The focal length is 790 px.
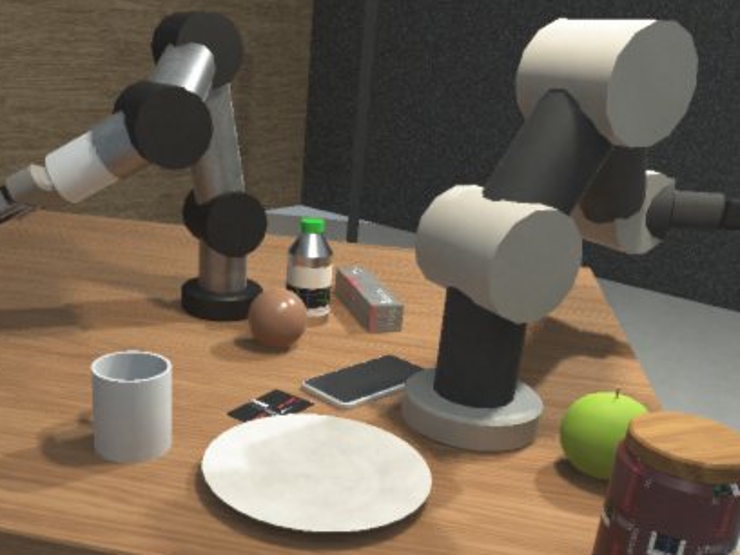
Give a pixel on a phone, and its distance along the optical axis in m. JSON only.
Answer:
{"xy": [361, 381], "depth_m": 0.882}

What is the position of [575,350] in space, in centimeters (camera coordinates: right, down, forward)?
(26.7, 10.0, 106.8)

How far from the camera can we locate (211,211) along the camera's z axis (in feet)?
3.290

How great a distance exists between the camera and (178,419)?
76.5 centimetres

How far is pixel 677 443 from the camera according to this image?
1.754 ft

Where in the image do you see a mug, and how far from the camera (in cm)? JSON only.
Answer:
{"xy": [131, 407], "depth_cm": 66.1}

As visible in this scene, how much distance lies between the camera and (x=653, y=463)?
52.6 centimetres

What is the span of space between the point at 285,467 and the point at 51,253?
0.800 meters

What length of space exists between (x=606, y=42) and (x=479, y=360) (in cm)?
29.8

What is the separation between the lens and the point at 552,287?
0.751 metres

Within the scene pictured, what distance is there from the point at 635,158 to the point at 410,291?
0.457 m

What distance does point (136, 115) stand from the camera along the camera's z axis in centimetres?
81.3

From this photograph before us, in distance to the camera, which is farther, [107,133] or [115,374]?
[107,133]

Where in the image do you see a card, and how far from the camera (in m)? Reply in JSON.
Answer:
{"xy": [271, 407], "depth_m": 0.813}

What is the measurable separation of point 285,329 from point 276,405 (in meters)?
0.143

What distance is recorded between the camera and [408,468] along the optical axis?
69.6 cm

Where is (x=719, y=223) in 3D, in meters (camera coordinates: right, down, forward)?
(0.441, -0.064, 1.078)

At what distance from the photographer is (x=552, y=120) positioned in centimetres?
75.1

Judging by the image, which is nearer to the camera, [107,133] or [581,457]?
[581,457]
